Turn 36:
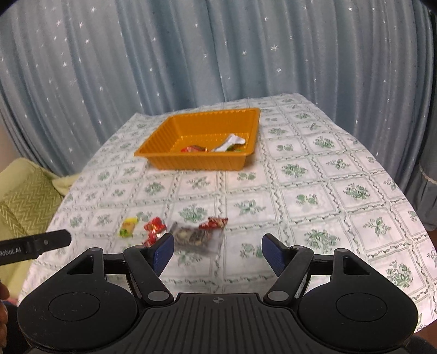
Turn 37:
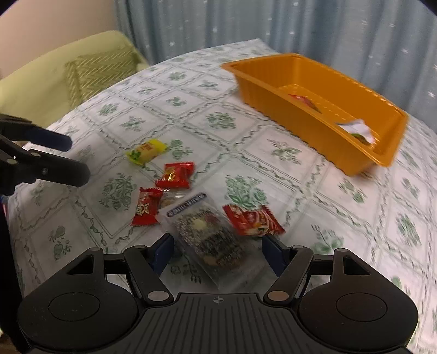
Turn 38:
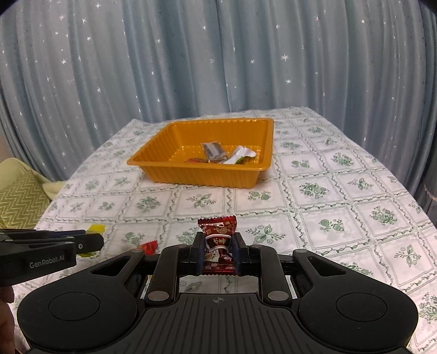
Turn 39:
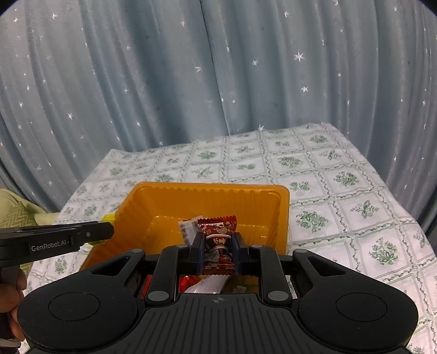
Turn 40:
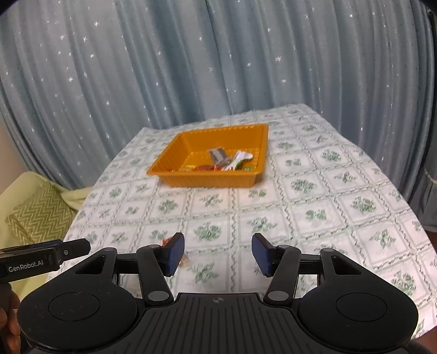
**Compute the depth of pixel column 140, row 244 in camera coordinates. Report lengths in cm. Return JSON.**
{"answer_cm": 38.1}

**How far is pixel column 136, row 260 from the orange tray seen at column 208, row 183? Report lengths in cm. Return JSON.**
{"answer_cm": 37.7}

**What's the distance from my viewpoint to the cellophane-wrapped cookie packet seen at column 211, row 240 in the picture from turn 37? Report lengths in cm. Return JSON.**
{"answer_cm": 14.4}

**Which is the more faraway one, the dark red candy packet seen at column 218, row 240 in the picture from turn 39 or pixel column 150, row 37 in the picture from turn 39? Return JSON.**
{"answer": "pixel column 150, row 37 in the picture from turn 39"}

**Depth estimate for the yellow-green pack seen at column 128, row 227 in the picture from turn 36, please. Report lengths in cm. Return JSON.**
{"answer_cm": 34.9}

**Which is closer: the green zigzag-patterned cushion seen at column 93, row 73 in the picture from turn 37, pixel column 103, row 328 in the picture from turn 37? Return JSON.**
{"answer": "pixel column 103, row 328 in the picture from turn 37"}

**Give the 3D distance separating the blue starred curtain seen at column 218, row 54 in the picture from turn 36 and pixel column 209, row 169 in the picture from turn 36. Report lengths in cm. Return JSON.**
{"answer_cm": 57.9}

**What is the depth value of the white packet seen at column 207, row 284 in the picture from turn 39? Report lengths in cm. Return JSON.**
{"answer_cm": 23.7}

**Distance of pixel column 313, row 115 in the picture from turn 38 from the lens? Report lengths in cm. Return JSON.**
{"answer_cm": 64.4}

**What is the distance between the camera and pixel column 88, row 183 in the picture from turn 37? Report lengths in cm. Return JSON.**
{"answer_cm": 21.0}

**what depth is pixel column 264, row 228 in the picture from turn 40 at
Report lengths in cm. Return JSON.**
{"answer_cm": 34.7}

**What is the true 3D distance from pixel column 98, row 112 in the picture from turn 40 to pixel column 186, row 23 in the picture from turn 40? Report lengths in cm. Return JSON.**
{"answer_cm": 62.4}

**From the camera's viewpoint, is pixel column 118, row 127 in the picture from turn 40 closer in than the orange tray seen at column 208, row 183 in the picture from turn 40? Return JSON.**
{"answer": false}

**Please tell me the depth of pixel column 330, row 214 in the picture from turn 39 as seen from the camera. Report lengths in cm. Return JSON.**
{"answer_cm": 30.2}

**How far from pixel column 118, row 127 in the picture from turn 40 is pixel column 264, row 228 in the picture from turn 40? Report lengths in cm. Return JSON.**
{"answer_cm": 92.7}

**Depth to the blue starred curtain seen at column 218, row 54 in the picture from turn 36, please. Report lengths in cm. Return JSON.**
{"answer_cm": 71.6}

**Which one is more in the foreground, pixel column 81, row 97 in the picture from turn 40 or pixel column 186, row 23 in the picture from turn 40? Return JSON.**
{"answer": "pixel column 186, row 23 in the picture from turn 40"}

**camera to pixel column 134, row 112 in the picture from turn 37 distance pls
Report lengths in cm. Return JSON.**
{"answer_cm": 30.6}

